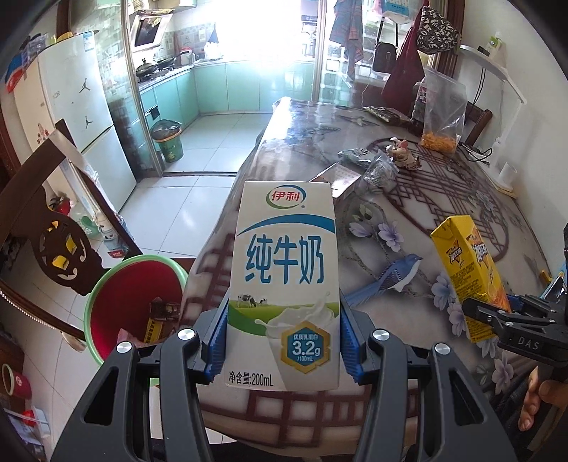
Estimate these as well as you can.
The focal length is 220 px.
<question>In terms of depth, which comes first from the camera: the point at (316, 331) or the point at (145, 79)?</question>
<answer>the point at (316, 331)</answer>
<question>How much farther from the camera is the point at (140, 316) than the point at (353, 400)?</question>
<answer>0.24 m</answer>
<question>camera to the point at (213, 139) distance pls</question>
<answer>1.96 m</answer>
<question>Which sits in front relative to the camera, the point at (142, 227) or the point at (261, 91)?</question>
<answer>the point at (142, 227)</answer>
